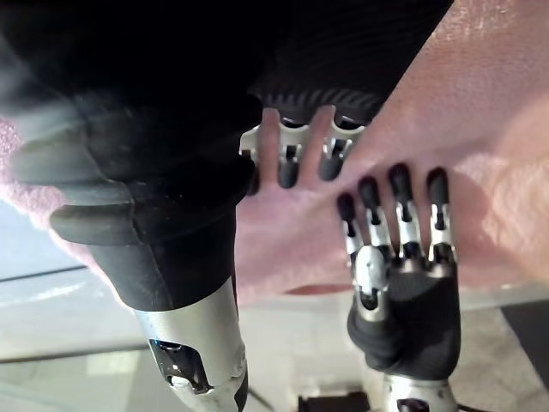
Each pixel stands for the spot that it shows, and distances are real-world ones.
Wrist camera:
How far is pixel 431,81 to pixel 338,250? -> Straight-line distance, pixel 431,81 to pixel 338,250: 0.150 m.
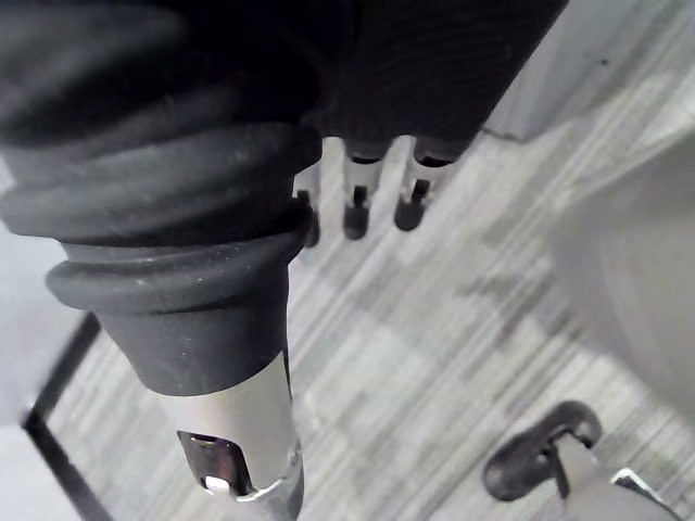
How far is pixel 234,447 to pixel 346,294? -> Straight-line distance, pixel 234,447 to pixel 346,294: 0.567 m.
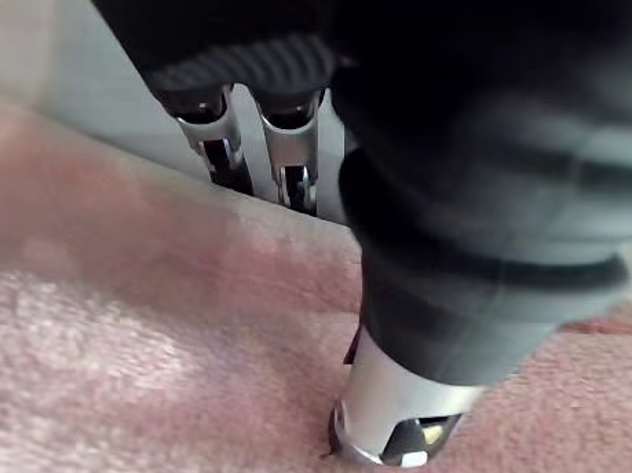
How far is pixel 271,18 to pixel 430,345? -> Straight-line distance, pixel 271,18 to pixel 430,345: 0.060 m.
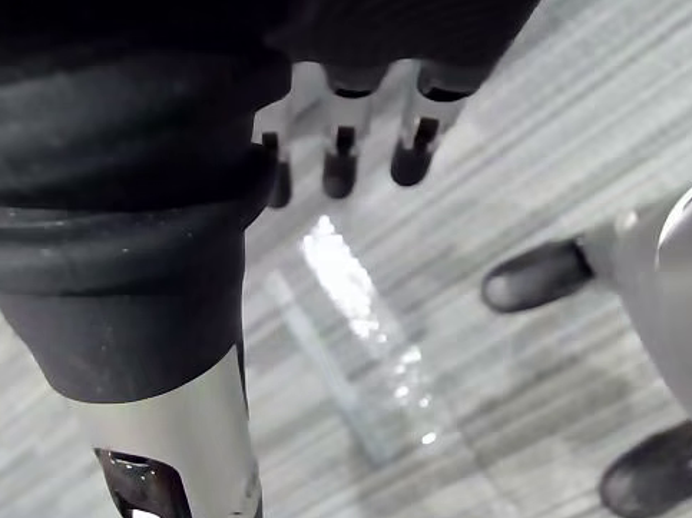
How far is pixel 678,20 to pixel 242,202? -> Straight-line distance, pixel 678,20 to pixel 242,202: 0.702 m.
